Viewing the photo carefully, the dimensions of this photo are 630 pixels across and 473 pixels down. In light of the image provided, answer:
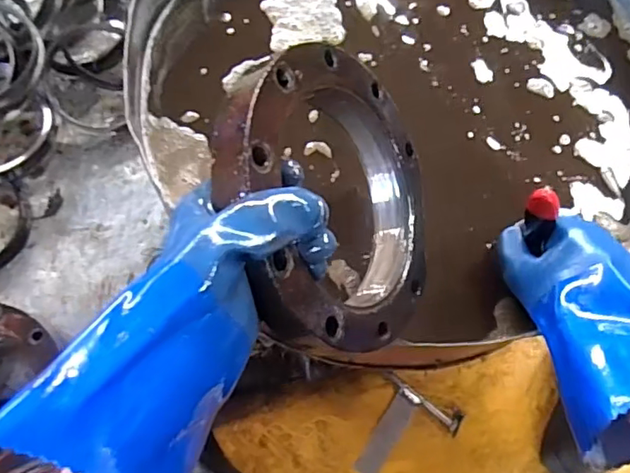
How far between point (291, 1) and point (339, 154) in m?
0.20

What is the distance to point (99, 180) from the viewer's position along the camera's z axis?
2.936ft

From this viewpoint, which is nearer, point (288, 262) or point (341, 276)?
point (288, 262)

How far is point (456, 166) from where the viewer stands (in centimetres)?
58.1

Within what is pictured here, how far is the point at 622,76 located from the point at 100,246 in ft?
2.40

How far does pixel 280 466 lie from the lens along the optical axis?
790mm

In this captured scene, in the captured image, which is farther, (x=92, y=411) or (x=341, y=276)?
(x=341, y=276)

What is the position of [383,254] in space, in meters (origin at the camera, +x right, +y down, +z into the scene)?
(0.058, 0.016, 0.476)

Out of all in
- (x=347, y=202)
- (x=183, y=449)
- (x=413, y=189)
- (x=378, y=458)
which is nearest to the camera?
(x=183, y=449)

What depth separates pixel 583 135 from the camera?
0.59 meters

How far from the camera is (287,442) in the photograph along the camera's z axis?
799mm

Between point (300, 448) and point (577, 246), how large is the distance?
1.683ft

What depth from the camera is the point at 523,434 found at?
31.83 inches

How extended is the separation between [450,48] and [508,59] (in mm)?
65

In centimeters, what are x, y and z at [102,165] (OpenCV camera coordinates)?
(-34.1, -11.3, 90.5)

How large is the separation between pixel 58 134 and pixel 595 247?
0.80 m

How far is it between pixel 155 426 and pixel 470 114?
44.9 centimetres

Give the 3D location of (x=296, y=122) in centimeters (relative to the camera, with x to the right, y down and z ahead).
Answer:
(-1.9, -11.9, 58.5)

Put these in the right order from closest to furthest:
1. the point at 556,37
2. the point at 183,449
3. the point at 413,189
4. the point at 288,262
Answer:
the point at 183,449, the point at 288,262, the point at 413,189, the point at 556,37

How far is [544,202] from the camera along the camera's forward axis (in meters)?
0.44

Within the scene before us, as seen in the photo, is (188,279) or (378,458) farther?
(378,458)

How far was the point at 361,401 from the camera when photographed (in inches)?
32.29

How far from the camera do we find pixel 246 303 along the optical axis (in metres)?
0.33
